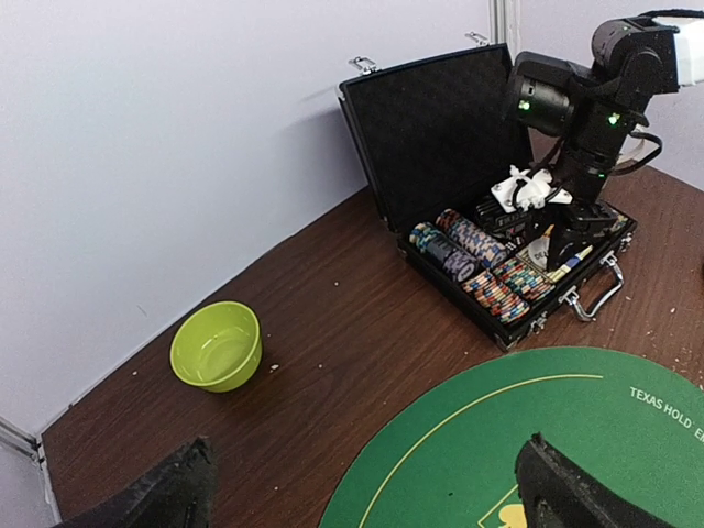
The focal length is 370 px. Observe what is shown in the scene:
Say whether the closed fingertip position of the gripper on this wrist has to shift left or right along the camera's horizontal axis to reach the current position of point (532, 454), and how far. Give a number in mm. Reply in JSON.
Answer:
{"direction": "right", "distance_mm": 44}

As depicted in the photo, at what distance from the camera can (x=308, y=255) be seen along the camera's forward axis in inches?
21.09

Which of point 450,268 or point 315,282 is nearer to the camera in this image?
point 450,268

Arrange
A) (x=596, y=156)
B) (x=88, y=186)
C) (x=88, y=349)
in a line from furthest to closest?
(x=88, y=349), (x=88, y=186), (x=596, y=156)

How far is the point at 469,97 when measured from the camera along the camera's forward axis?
0.482m

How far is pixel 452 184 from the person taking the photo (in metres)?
0.509

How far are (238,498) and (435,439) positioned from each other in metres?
0.204

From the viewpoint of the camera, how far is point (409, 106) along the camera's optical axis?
0.445 meters

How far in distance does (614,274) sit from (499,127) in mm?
281

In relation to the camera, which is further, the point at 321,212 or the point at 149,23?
the point at 321,212

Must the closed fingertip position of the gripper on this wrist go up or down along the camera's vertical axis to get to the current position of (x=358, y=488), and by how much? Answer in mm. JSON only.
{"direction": "down", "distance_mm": 144}

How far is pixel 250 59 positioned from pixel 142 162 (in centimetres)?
18.9

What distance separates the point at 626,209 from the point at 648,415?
357 millimetres

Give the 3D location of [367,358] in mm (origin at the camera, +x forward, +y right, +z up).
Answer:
(402, 6, -92)

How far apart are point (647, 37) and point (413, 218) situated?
0.355m

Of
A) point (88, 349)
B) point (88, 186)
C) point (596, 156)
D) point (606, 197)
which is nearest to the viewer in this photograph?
point (596, 156)

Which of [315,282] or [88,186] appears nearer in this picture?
[88,186]

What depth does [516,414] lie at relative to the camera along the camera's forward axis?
1.063ft

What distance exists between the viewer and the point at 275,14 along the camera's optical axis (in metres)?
0.394

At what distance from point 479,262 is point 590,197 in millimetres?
157

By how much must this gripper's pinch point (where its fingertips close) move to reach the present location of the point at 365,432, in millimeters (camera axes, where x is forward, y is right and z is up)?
(249, 2, -103)

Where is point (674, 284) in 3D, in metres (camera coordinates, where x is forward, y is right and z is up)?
(0.384, 0.429, -0.013)

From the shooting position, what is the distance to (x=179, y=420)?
376 mm

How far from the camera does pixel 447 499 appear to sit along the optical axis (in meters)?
0.281

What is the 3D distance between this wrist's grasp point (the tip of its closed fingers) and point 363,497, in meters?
0.251

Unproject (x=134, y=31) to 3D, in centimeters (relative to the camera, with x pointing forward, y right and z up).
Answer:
(29.4, -25.2, 26.9)

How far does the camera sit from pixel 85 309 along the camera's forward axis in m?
0.398
